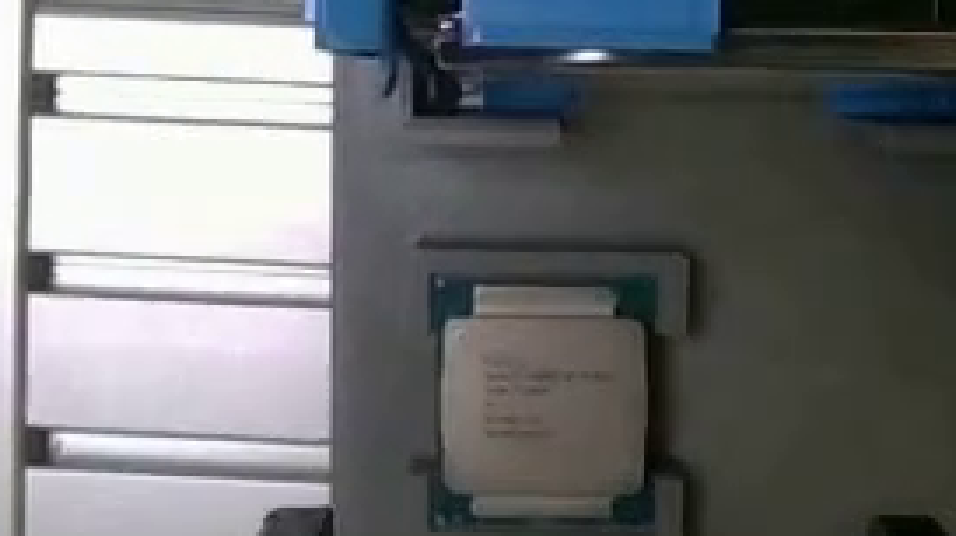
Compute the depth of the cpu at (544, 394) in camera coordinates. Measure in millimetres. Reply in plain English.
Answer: The camera is 282 mm from the cpu at (544, 394).
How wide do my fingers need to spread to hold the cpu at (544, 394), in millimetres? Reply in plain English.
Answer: Looks like 43 mm.
